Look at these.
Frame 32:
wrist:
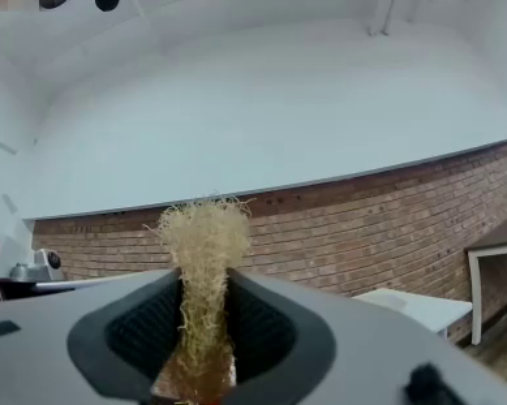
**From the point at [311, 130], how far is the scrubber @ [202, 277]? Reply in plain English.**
Around 1.3 metres, point to point.

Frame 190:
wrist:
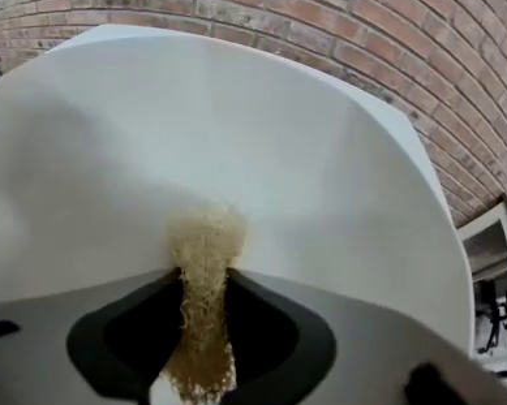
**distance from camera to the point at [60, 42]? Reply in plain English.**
The point at [60, 42] sits about 0.4 metres away.

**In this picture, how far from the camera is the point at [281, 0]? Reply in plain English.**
Depth: 0.3 metres.

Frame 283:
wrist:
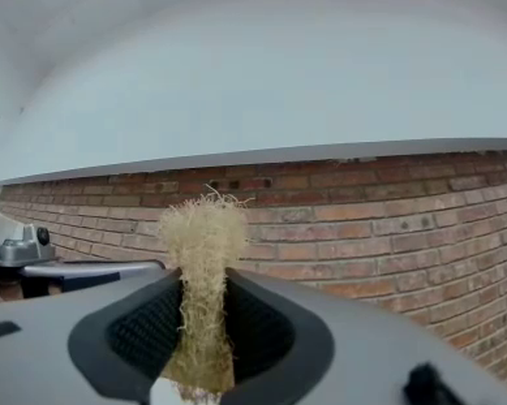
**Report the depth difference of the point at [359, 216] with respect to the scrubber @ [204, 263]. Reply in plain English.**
The point at [359, 216] is farther by 0.5 metres.

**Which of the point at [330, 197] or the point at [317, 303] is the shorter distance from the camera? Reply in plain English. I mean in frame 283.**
I'd say the point at [317, 303].

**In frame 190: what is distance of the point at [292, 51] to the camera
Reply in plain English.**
Somewhere near 0.4 metres.

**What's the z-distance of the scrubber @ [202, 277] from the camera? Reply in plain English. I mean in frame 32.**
0.1 metres.

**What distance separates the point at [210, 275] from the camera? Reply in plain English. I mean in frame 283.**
Estimated at 0.1 metres.

